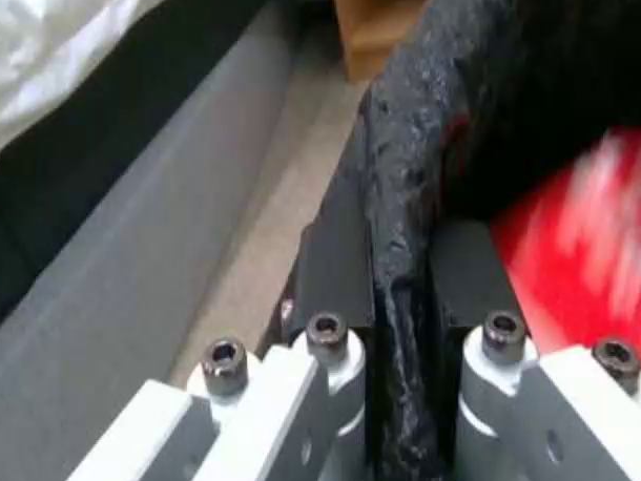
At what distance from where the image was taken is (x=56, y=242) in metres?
0.554

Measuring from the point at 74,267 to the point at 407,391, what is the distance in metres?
0.541

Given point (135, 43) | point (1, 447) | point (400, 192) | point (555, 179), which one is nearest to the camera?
point (400, 192)

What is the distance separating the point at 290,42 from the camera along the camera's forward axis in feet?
3.876

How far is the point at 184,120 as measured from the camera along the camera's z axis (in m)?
0.731

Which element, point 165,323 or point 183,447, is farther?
point 165,323

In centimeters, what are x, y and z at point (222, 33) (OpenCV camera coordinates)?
(-15.7, -25.0, 82.2)

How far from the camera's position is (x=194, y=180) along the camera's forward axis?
0.744m

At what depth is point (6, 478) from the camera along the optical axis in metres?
0.500

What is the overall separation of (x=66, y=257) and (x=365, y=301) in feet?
1.766

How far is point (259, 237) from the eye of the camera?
81.9 centimetres

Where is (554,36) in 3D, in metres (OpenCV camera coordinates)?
(0.071, -0.046, 0.150)

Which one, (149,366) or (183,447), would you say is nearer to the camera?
(183,447)

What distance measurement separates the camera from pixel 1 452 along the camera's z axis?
0.495 metres

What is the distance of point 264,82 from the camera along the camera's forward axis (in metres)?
0.989

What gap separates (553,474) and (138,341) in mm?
616

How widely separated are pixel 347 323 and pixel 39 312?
0.516 m

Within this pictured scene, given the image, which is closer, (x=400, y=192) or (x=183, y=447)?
(x=183, y=447)

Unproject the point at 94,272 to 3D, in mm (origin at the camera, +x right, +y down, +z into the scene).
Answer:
(-249, 26, 580)

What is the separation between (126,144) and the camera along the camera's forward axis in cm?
63.6

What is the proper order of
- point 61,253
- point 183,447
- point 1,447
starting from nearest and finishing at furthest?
point 183,447 < point 1,447 < point 61,253

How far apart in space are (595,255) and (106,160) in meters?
0.571

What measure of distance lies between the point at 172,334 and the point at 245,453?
64.7 centimetres
